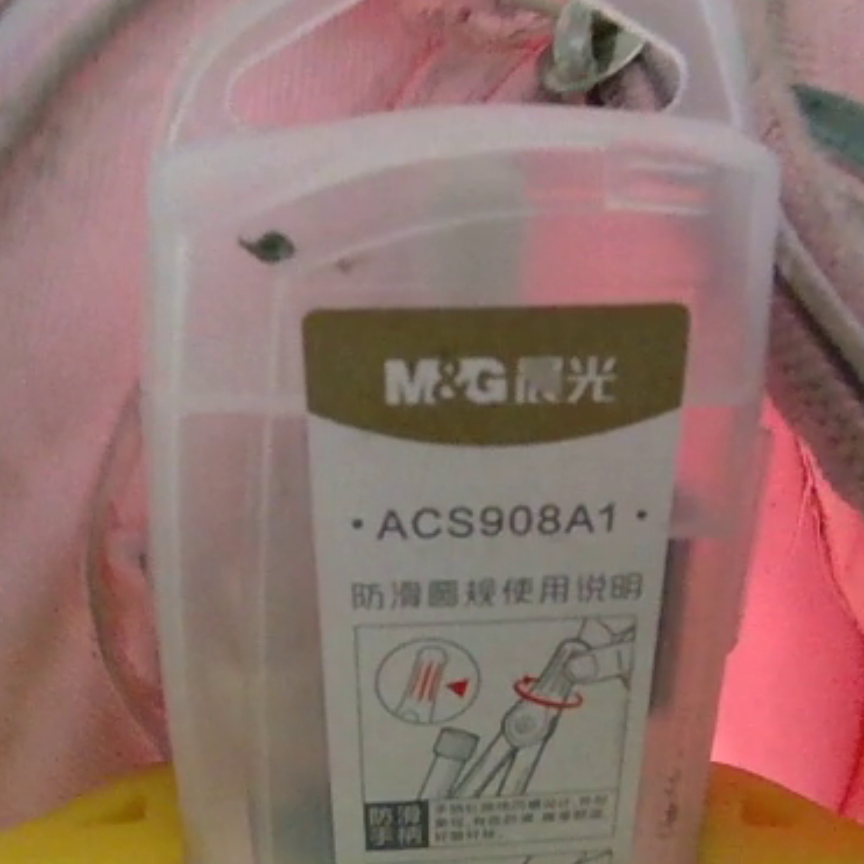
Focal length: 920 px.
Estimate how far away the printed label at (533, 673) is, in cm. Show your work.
Real size: about 2.5 cm
Edge pixels: (327, 673), (650, 673)
Size in pixels = 650 - 327 = 323 px
Depth = focal length * real size / size in pixels = 920 * 2.5 / 323 = 7.1 cm
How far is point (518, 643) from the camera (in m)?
0.07
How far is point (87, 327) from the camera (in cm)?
11.2
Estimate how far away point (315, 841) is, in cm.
7.3
